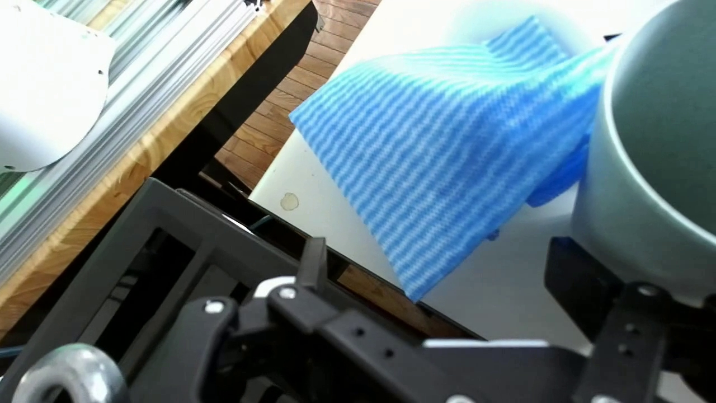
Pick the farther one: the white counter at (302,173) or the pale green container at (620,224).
The white counter
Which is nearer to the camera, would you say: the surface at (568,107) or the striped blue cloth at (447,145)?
The surface at (568,107)
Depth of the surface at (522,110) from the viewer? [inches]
6.2 in
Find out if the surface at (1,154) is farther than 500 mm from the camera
No
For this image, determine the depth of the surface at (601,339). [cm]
8.8 cm
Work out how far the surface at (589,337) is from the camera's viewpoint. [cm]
13.3 cm
